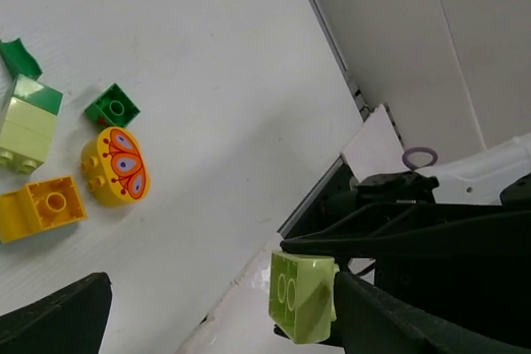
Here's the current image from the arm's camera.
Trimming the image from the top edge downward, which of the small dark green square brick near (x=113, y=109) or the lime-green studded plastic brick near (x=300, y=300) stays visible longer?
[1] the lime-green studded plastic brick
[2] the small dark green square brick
1
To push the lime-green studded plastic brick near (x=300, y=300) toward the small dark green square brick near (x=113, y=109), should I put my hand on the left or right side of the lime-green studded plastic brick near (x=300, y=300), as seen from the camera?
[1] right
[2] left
1
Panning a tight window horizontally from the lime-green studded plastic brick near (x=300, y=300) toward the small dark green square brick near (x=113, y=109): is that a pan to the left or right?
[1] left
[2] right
1
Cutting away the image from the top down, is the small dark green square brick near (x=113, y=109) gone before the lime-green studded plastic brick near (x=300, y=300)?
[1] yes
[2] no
1
